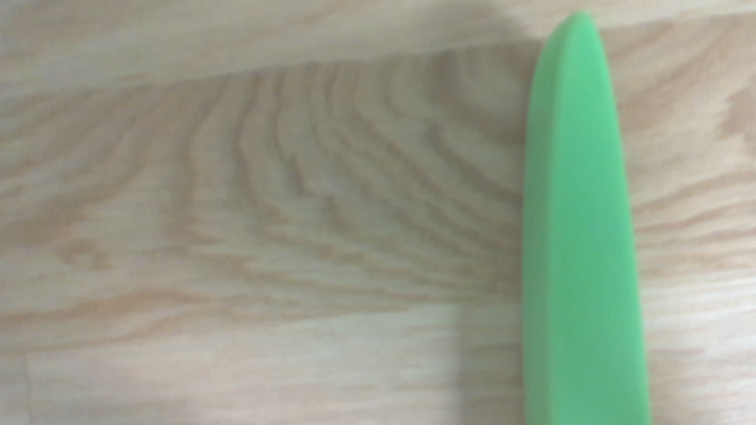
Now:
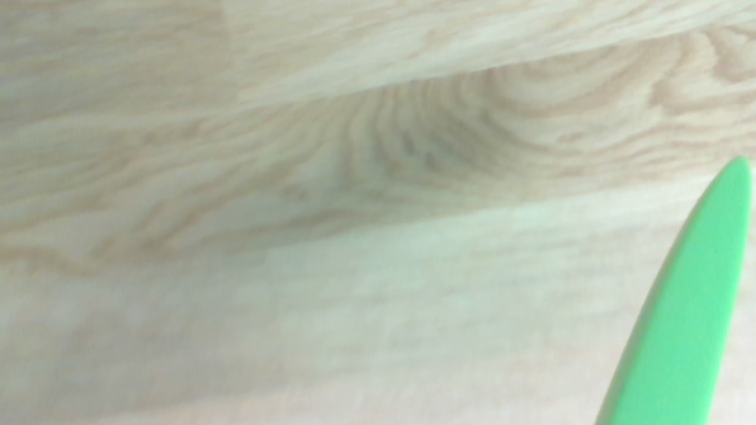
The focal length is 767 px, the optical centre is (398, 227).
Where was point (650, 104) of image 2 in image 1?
[722, 132]
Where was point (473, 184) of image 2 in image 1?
[405, 255]
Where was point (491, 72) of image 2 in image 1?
[449, 58]
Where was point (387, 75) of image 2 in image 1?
[264, 51]
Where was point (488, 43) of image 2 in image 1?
[447, 6]
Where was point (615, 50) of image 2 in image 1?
[670, 31]
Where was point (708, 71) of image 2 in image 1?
out of view
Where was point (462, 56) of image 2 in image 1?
[399, 26]
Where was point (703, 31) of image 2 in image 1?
out of view
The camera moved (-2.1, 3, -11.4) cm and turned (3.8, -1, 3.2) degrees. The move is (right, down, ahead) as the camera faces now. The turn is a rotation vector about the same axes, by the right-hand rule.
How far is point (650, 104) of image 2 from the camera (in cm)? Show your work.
Same point in image 1: (722, 132)
Lens distortion: small
Corrected for the turn = (722, 132) rotated by (-3.8, 1, -3.2) degrees = (731, 164)
Shift in x = 731 - 650 = 81 px
Pixels from centre = 731 - 398 = 333 px
Depth = (focal length * move right - pixels from centre * move ahead) / shift = (767 * (-2.1) - 333 * (-11.4)) / 81 = (-1610.7 - (-3796.2)) / 81 = 2185.5 / 81 = 27.0 cm
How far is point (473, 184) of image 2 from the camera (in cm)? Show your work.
Same point in image 1: (405, 255)
Lens distortion: small
Corrected for the turn = (405, 255) rotated by (-3.8, 1, -3.2) degrees = (421, 305)
Shift in y = 305 - 184 = 121 px
Pixels from centre = 305 - 227 = 78 px
Depth = (focal length * move down - pixels from centre * move ahead) / shift = (767 * 3 - 78 * (-11.4)) / 121 = (2301 - (-889.2)) / 121 = 3190.2 / 121 = 26.4 cm
